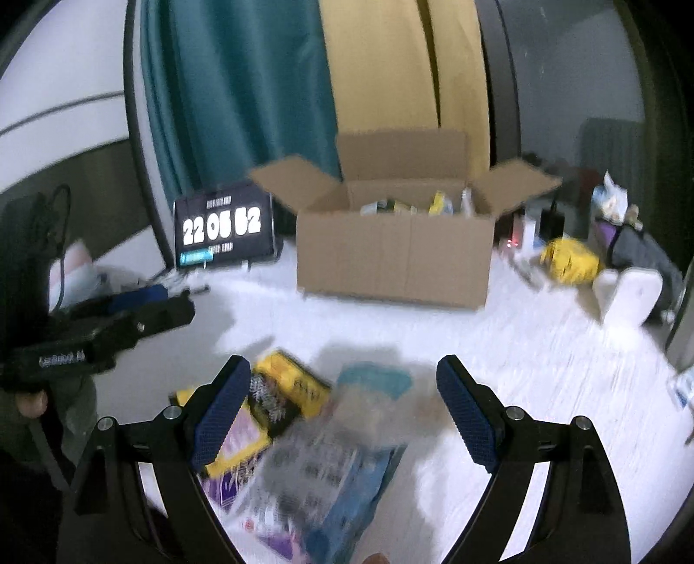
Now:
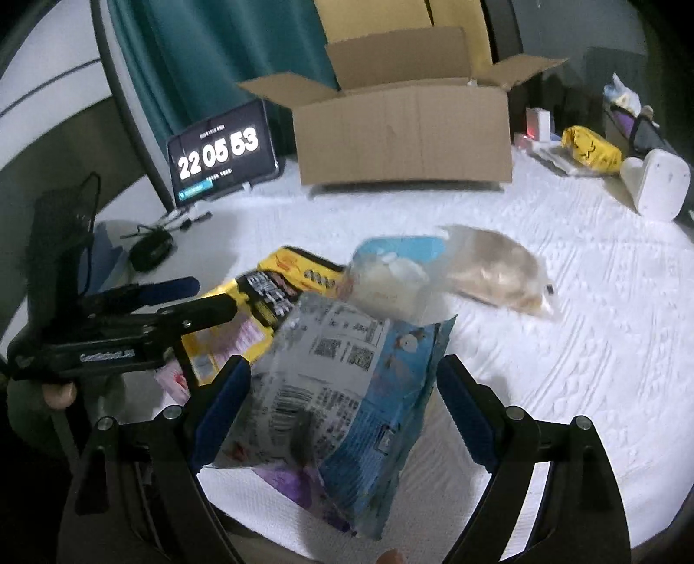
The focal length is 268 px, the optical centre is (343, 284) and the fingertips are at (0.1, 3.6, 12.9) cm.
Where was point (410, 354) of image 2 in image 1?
[369, 473]
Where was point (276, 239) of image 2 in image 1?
[269, 335]
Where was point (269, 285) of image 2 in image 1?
[265, 391]
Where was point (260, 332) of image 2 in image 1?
[258, 431]
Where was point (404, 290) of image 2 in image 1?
[374, 419]
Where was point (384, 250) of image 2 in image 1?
[362, 379]
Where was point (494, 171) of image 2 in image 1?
[470, 297]
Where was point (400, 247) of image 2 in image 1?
[376, 379]
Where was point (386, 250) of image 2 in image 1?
[364, 380]
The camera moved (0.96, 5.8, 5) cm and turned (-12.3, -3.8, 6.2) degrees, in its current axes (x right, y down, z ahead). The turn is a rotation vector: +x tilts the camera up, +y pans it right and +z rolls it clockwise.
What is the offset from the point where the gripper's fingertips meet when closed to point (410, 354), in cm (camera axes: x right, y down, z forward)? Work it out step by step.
Match in image 1: (369, 473)
Lens distortion: too large to triangulate
Depth by eye ≈ 11.4 cm
Right of the camera ≈ 3.0 cm
Down from the camera ≈ 3.1 cm
Offset = (right, down, depth) - fingertips = (3.0, 3.1, 11.4) - (0.1, 3.6, 12.9) = (2.9, -0.5, -1.5) cm
Between the fingers? maybe
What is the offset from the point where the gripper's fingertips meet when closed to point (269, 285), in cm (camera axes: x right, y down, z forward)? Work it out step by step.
Match in image 1: (265, 391)
Lens distortion: too large to triangulate
Depth by eye ≈ 22.3 cm
Right of the camera = (x - centre x) · depth / focal length = (269 - 343) · 22.3 / 268 = -6.2 cm
Down from the camera = (y - centre y) · depth / focal length = (285 - 284) · 22.3 / 268 = 0.1 cm
Offset = (right, down, depth) - fingertips = (-6.2, 0.1, 22.3) - (0.1, 3.6, 12.9) = (-6.3, -3.5, 9.4) cm
Between the fingers? no
